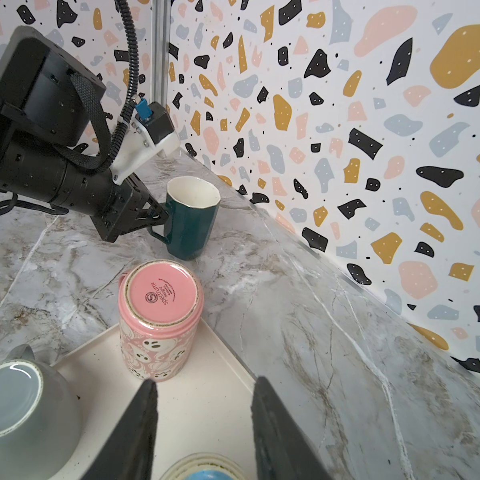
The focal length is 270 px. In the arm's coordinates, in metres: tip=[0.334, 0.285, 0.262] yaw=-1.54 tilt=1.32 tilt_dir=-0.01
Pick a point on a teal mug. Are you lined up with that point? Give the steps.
Teal mug: at (183, 244)
Where the gripper would land if lowered straight down: below the image
Gap right in the image ≈ -0.001 m
Gap up in the image ≈ 0.272 m
Image right, in the arm's axes = (cos(yaw), sin(yaw)) = (cos(-1.54), sin(-1.54)) = (0.031, -1.000)
Image up, in the arm's axes = (-sin(yaw), cos(yaw)) = (1.000, 0.031)
Move = gap right * image right + gap up * image up = -0.001 * (0.031, -1.000) + 0.272 * (1.000, 0.031) = (0.272, 0.009) m
Goal = tip + move = (0.334, 0.285) + (0.272, 0.009) = (0.606, 0.294) m
Distance to move = sqrt(0.272^2 + 0.009^2) = 0.272 m
Lined up (within 0.02 m)? 0.272 >= 0.02, so no
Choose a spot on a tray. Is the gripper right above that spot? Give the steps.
Tray: at (204, 399)
Where the gripper would land if lowered straight down: below the image
Gap right in the image ≈ 0.040 m
Gap up in the image ≈ 0.085 m
Image right, in the arm's axes = (cos(yaw), sin(yaw)) = (cos(-1.54), sin(-1.54)) = (0.031, -1.000)
Image up, in the arm's axes = (-sin(yaw), cos(yaw)) = (1.000, 0.031)
Move = gap right * image right + gap up * image up = 0.040 * (0.031, -1.000) + 0.085 * (1.000, 0.031) = (0.086, -0.037) m
Goal = tip + move = (0.334, 0.285) + (0.086, -0.037) = (0.420, 0.248) m
Distance to move = sqrt(0.086^2 + (-0.037)^2) = 0.094 m
Lined up (within 0.02 m)? 0.094 >= 0.02, so no
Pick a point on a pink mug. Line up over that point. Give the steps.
Pink mug: at (159, 291)
Where the gripper would land if lowered straight down: below the image
Gap right in the image ≈ -0.025 m
Gap up in the image ≈ 0.137 m
Image right, in the arm's axes = (cos(yaw), sin(yaw)) = (cos(-1.54), sin(-1.54)) = (0.031, -1.000)
Image up, in the arm's axes = (-sin(yaw), cos(yaw)) = (1.000, 0.031)
Move = gap right * image right + gap up * image up = -0.025 * (0.031, -1.000) + 0.137 * (1.000, 0.031) = (0.136, 0.029) m
Goal = tip + move = (0.334, 0.285) + (0.136, 0.029) = (0.470, 0.314) m
Distance to move = sqrt(0.136^2 + 0.029^2) = 0.139 m
Lined up already (within 0.02 m)? 0.139 >= 0.02, so no
